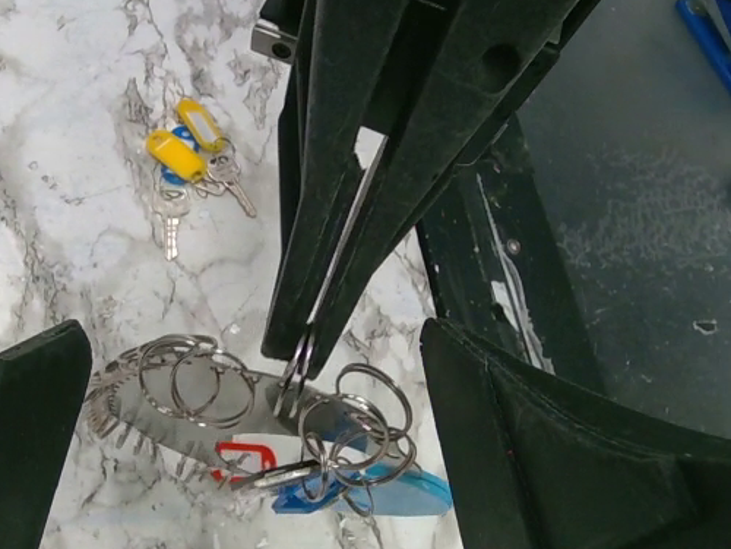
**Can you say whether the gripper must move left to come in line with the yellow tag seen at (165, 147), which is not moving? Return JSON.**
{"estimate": true}

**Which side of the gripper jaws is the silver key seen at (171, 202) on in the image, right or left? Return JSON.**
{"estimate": "left"}

